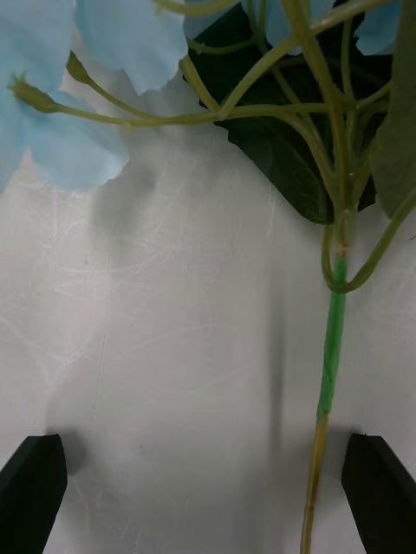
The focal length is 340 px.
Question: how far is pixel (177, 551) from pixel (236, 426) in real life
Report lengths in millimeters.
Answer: 47

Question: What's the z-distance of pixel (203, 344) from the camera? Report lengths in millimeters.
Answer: 102

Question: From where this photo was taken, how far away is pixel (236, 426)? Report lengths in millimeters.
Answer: 104

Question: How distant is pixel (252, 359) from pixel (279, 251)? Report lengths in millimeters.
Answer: 33

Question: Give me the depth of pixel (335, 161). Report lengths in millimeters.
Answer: 90

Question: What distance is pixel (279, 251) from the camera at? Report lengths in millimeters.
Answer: 99

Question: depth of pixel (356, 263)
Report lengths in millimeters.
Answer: 99

